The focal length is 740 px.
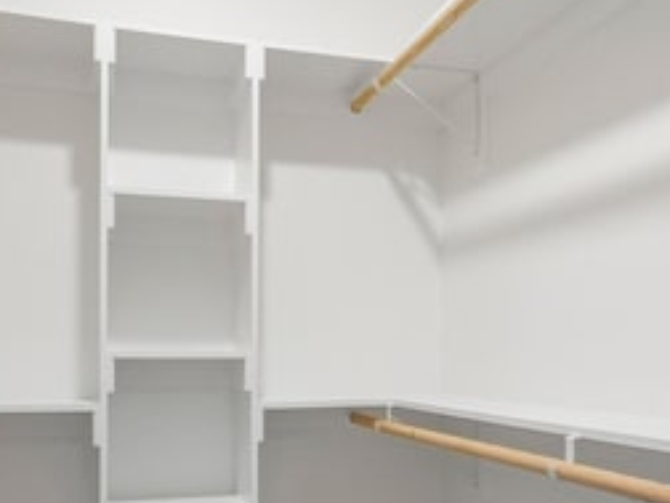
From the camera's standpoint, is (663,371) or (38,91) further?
(38,91)

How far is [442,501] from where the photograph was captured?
7.82ft

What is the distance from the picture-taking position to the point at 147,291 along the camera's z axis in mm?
2180

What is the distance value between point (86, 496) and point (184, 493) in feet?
0.90

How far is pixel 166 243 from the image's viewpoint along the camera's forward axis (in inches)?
87.0

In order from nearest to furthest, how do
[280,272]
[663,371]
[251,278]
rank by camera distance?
[663,371], [251,278], [280,272]

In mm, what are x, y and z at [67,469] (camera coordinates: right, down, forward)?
(-760, 624, 2060)

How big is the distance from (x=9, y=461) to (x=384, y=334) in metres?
1.18

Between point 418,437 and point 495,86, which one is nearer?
point 418,437

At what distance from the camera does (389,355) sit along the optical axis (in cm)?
240

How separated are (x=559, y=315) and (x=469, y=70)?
85 cm

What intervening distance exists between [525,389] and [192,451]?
3.21 feet

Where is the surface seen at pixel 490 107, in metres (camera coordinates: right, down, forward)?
(0.46, -0.41, 2.26)

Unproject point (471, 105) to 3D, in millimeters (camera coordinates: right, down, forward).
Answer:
(420, -430, 2353)

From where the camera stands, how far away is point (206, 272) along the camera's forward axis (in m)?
2.23

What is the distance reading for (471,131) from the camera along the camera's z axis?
235 centimetres

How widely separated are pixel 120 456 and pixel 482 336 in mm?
1115

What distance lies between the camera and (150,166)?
2.25 metres

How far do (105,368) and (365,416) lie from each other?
0.72m

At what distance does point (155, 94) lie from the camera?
227cm

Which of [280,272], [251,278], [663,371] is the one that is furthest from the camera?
[280,272]

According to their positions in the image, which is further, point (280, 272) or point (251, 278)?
point (280, 272)

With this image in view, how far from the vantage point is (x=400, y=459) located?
7.76ft
